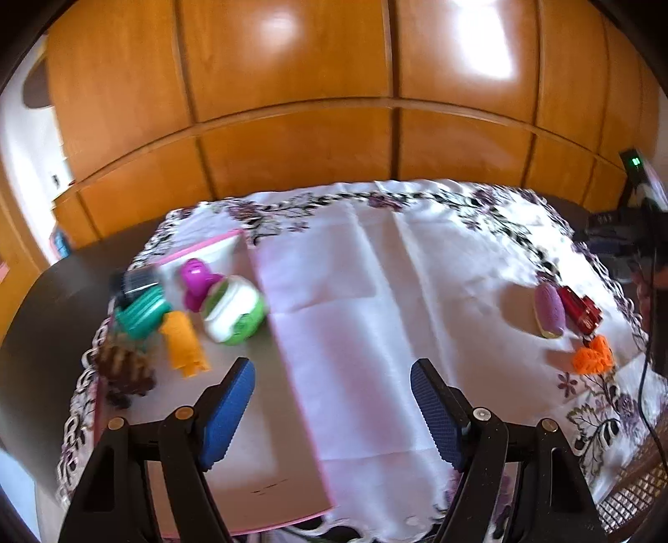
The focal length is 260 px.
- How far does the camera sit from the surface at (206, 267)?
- 242 millimeters.
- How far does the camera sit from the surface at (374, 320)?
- 227 millimeters.
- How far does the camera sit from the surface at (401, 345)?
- 208 millimeters.
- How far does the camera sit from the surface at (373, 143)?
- 441 millimeters.
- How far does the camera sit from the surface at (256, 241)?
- 330 millimeters.
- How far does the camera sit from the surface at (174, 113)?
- 331 millimeters.
